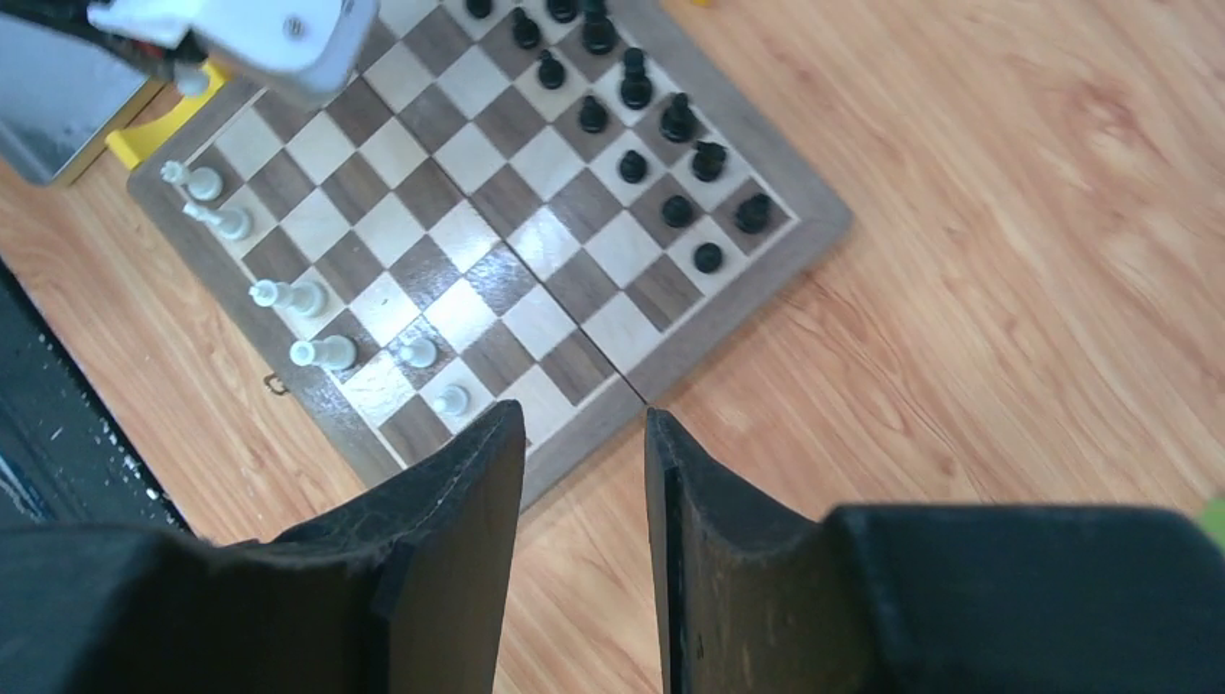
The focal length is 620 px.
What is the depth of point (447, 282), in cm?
33.1
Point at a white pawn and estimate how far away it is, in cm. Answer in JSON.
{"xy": [330, 353], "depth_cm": 32.5}
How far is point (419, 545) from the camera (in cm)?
6.9
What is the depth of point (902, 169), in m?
0.338
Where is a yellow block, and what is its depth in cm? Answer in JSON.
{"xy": [133, 143], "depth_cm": 35.2}
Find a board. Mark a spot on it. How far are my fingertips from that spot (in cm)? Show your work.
Where the fingertips would meet: at (581, 418), depth: about 14.9 cm
Board: at (435, 195), depth: about 33.3 cm
Ahead = object depth - fingertip depth = 33.3 - 14.9 = 18.4 cm
Right of the fingertips: about -8.6 cm
Down from the fingertips: about -9.7 cm
Total distance = sqrt(ahead^2 + right^2 + down^2) = sqrt(18.4^2 + (-8.6)^2 + (-9.7)^2) = 22.5 cm
